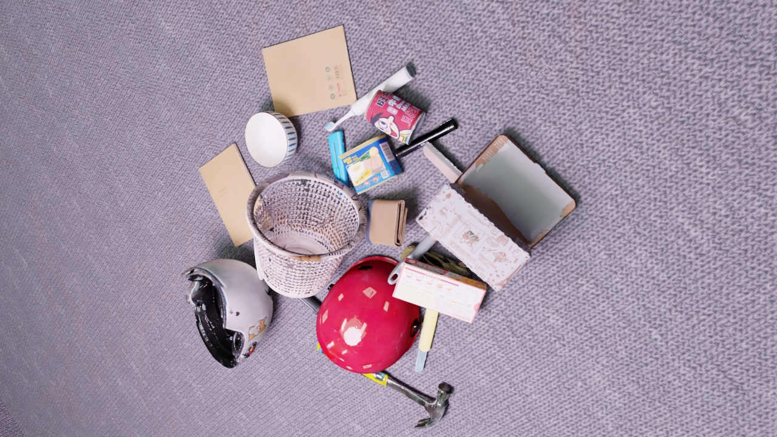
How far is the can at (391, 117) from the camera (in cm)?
99.8
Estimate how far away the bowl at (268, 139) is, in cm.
116.2
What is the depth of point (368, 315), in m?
1.03
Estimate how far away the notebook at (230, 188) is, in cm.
130.7
